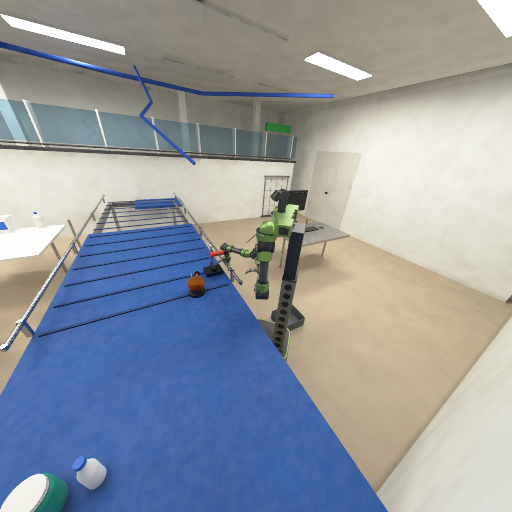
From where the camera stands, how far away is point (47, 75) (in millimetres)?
4347

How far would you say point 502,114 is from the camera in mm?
2931

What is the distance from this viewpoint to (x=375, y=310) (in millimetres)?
2881

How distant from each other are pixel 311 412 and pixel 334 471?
21.2 cm

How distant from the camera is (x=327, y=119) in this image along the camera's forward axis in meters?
5.574

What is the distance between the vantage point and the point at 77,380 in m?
1.038

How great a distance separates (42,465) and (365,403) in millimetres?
2247

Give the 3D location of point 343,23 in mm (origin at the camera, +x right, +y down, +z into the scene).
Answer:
(1054, -2802, 2223)

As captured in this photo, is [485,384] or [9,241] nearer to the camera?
[485,384]

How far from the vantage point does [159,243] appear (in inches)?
100.50

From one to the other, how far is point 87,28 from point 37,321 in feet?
13.684

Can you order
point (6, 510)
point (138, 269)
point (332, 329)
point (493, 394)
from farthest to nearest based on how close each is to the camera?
point (332, 329), point (138, 269), point (493, 394), point (6, 510)

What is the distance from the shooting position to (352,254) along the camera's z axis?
14.862 ft

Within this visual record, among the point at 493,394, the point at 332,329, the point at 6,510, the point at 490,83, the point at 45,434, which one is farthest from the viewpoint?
the point at 490,83

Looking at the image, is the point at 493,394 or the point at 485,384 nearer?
the point at 493,394

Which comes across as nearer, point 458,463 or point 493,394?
point 458,463

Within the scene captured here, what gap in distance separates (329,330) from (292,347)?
615 mm

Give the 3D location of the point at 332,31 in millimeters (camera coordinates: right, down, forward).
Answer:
(986, -2893, 2378)

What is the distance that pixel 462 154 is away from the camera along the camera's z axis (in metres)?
3.372

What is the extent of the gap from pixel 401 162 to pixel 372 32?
268.9 centimetres

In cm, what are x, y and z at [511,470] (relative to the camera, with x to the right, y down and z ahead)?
(60.1, 50.5, 43.4)

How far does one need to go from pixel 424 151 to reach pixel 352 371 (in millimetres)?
4563

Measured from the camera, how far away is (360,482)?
2.543 feet
